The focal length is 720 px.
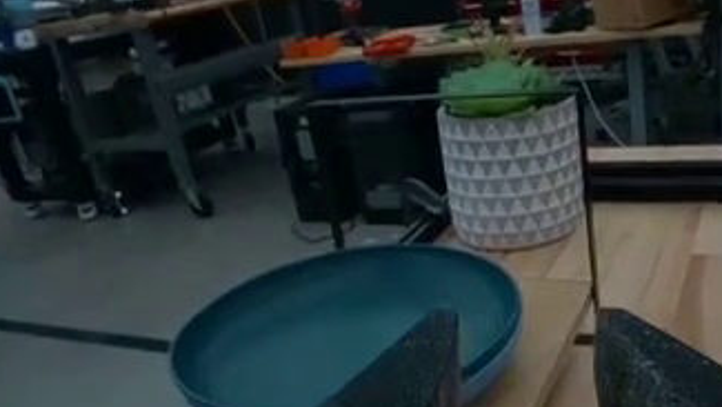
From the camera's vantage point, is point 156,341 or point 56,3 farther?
point 56,3

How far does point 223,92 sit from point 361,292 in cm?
384.8

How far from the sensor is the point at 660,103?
3002 mm

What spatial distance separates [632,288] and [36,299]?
3229 mm

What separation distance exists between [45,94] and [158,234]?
3.718ft

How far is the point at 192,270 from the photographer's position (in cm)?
327.8

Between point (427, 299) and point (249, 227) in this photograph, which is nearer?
point (427, 299)

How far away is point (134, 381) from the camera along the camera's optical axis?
2.473 meters

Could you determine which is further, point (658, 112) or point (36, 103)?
point (36, 103)

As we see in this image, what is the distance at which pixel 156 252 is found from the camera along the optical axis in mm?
3577

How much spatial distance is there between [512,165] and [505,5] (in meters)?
3.010

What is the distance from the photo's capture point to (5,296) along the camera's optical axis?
3430mm

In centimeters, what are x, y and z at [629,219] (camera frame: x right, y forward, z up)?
(25.5, 65.4, -1.5)

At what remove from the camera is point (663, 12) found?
8.627 feet

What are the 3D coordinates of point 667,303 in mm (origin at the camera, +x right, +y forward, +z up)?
(225, 500, -74)

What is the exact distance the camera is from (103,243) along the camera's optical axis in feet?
12.686

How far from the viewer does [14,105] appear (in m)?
4.294

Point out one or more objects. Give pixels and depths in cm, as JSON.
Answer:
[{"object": "dark teal plate", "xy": [347, 332], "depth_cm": 45.7}]
